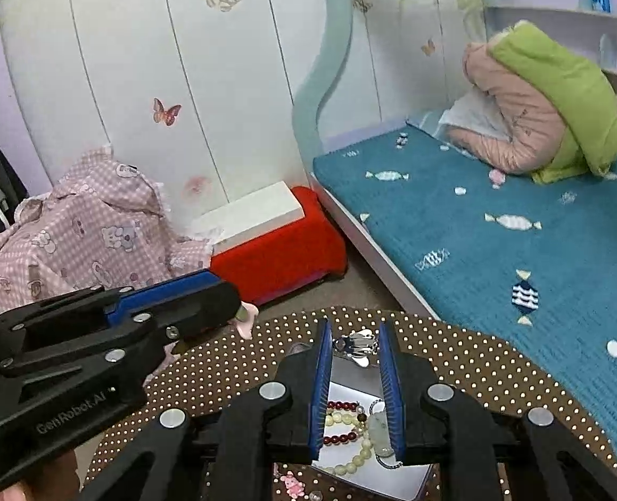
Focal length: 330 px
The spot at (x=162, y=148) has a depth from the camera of 48.9 inches.
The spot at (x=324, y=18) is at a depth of 44.3 inches.
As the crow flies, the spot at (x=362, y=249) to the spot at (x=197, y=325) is 39.1 inches.
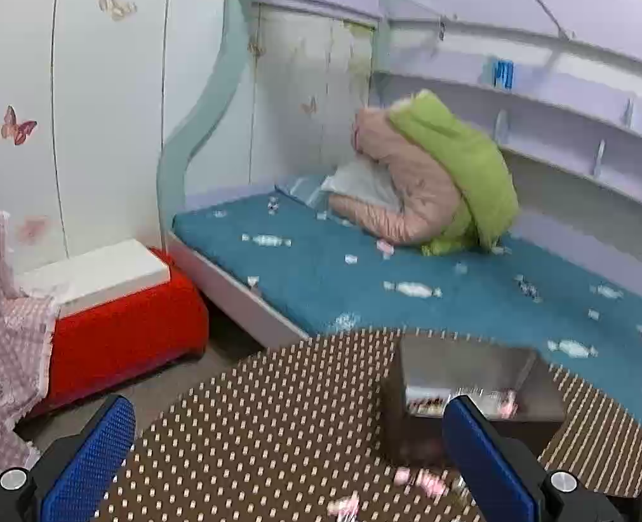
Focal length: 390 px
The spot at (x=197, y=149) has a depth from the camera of 54.6 inches.
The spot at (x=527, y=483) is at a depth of 2.6 inches.
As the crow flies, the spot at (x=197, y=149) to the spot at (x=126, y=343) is 29.9 inches.
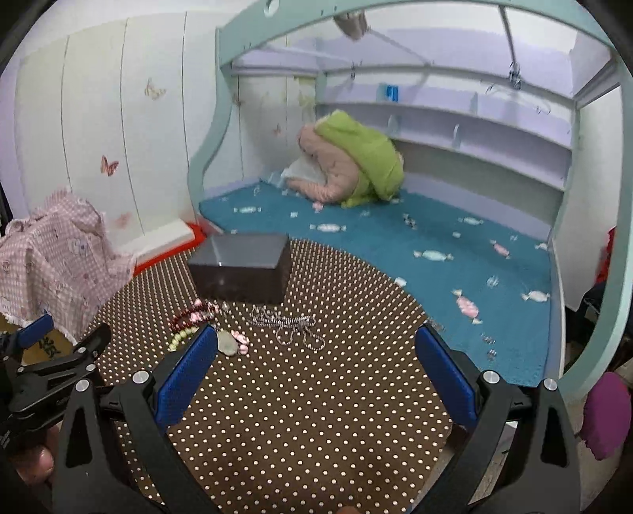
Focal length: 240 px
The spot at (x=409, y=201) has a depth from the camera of 57.5 inches.
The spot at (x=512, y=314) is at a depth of 24.3 inches.
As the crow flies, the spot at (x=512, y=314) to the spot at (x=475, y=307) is 6.0 inches.
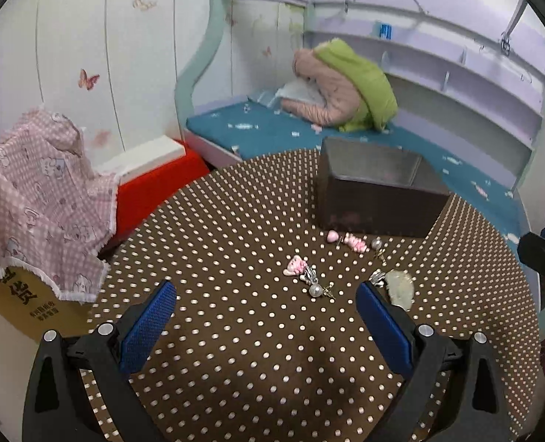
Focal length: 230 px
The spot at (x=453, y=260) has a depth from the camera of 8.2 inches.
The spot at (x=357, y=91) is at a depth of 40.3 inches.
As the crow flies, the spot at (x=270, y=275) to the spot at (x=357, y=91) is 47.7 inches.
